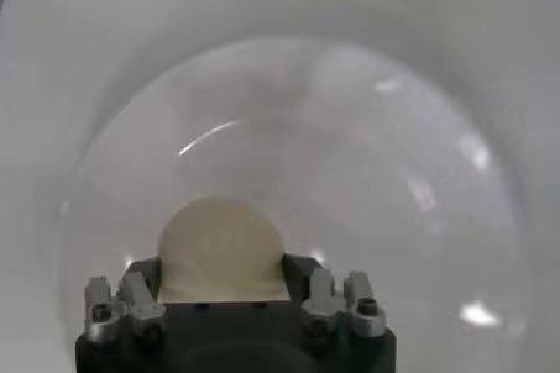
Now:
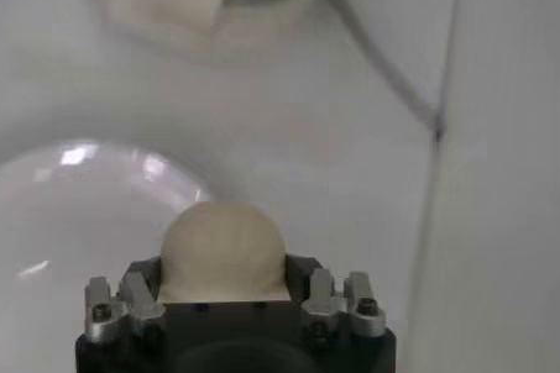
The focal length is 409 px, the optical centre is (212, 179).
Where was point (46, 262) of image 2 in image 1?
hidden
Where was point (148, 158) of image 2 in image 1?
[386, 73]
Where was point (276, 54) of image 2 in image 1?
out of view
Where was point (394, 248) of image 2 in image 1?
out of view
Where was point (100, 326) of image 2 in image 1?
on the gripper
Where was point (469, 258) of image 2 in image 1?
out of view
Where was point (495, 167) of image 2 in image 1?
out of view
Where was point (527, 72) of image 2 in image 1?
out of view
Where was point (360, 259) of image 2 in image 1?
out of view
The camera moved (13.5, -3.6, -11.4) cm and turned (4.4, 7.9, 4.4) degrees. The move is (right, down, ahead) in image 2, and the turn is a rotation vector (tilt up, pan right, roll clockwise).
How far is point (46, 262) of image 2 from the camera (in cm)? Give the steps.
Match in image 1: hidden, so can't triangulate
Estimated depth ≈ 40.0 cm
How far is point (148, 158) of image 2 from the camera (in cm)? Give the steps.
Match in image 1: (386, 73)
Lens distortion: small
Corrected for the turn = (386, 73) rotated by (-4.4, -7.9, -4.4) degrees = (314, 100)
Disparity in x = 314 - 148 = 166 px
Pixels from centre = 314 - 212 = 102 px
Depth = (focal length × move right - pixels from centre × move ahead) / disparity = (409 × 13.5 - 102 × (-11.4)) / 166 = (5521.5 - (-1162.8)) / 166 = 6684.3 / 166 = 40.3 cm
